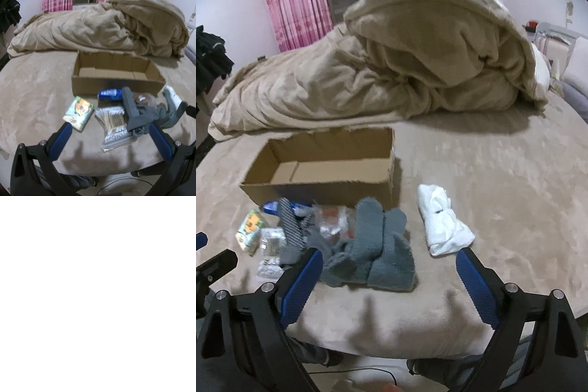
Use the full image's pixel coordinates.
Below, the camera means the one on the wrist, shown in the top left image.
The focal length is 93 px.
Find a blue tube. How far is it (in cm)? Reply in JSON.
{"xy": [109, 94], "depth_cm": 19.1}
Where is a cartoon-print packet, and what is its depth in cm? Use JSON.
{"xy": [79, 115], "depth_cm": 17.9}
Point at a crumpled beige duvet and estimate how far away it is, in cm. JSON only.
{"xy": [95, 28], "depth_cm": 30.2}
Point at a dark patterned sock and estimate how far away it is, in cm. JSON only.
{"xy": [130, 105], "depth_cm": 18.4}
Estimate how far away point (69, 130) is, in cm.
10.1
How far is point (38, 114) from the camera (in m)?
0.18
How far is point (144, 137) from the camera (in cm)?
20.3
